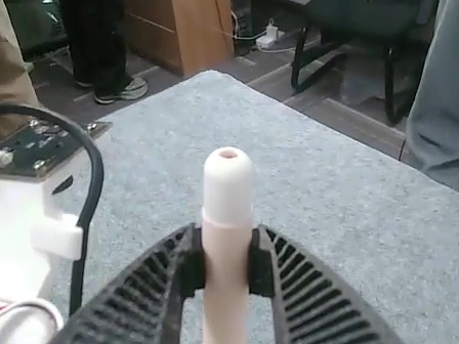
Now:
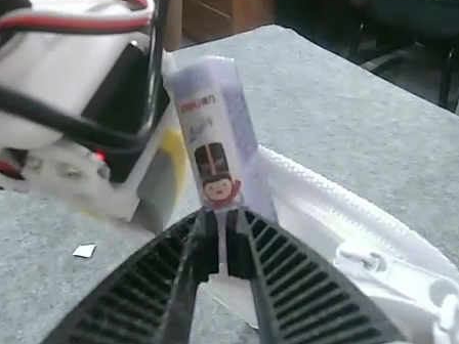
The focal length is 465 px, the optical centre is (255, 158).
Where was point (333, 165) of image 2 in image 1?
[276, 227]
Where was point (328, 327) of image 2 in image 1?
on the gripper
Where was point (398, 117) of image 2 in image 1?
[333, 163]
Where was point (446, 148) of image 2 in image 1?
[377, 194]
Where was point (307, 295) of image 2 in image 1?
on the gripper
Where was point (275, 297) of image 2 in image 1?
on the gripper
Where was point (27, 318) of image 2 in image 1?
out of view
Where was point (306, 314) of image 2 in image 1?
on the gripper
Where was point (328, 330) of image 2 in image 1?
on the gripper
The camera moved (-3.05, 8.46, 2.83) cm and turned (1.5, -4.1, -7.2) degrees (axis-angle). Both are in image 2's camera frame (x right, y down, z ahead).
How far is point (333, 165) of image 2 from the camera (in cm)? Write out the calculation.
Same point in image 1: (276, 227)
Lens distortion: small
Without the rotation = (276, 227) rotated by (-1.5, 4.1, 7.2) degrees = (300, 244)
Parallax in y = 244 - 165 = 79 px
Pixels from centre = 244 - 158 = 86 px
Depth = (focal length · move down - pixels from centre · move ahead) / parallax = (465 · 8.46 - 86 · 2.83) / 79 = (3933.9 - 243.38) / 79 = 3690.52 / 79 = 46.7 cm
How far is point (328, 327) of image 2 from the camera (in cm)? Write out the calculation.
Same point in image 1: it moves with the camera, so can't triangulate
Estimated depth ≈ 9.2 cm
